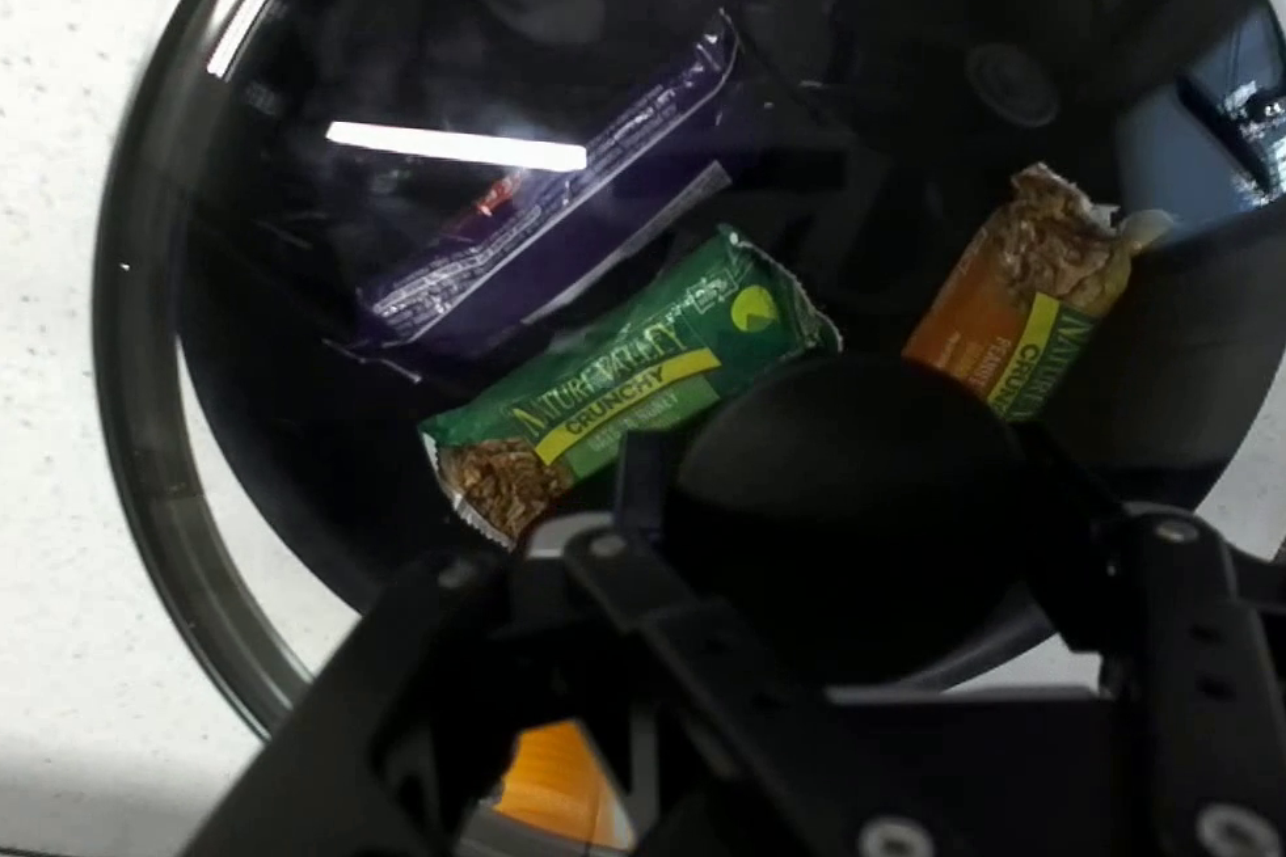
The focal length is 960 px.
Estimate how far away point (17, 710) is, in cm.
39.7
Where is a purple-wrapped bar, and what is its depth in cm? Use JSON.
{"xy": [557, 218], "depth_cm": 25.3}
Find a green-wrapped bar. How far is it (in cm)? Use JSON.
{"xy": [649, 376], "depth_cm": 28.4}
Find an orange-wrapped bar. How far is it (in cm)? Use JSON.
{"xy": [1003, 298], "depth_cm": 27.2}
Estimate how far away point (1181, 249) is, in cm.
26.2
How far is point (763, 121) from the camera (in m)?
0.258
